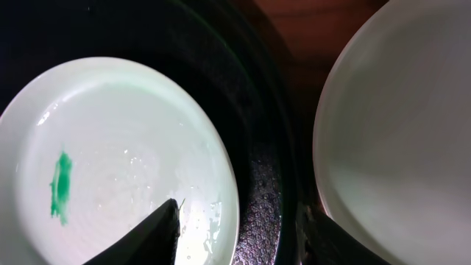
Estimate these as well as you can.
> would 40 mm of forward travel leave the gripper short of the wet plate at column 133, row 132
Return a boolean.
true
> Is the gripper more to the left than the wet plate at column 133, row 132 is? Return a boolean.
false
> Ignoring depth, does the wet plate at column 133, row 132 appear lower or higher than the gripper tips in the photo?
higher
